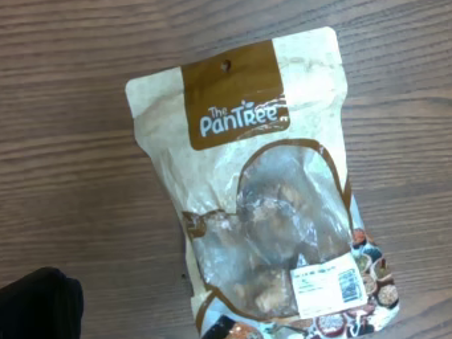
**Question:** In the camera image, is the white barcode label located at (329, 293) up or down from the packet?
**Answer:** down

**Question:** Would the white barcode label need to be nudged right or left to be horizontally centred in the image?
**Answer:** left

**Question:** Fingers open to 20 millimeters. Is the white barcode label narrow enough for them? (Y/N)
**Answer:** N

**Question:** Taking the packet as the fixed target, in which direction, right or left, must the white barcode label travel within the frame?
**Answer:** left

